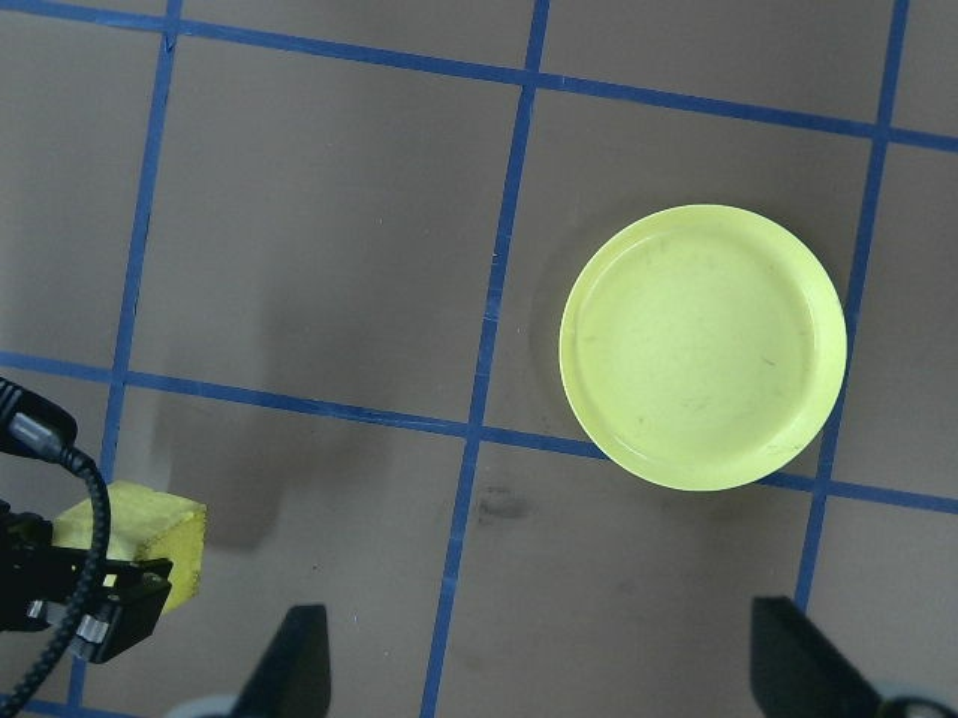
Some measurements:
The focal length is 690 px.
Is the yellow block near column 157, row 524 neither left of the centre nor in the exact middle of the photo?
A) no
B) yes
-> A
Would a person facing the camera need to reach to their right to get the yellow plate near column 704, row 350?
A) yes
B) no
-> B
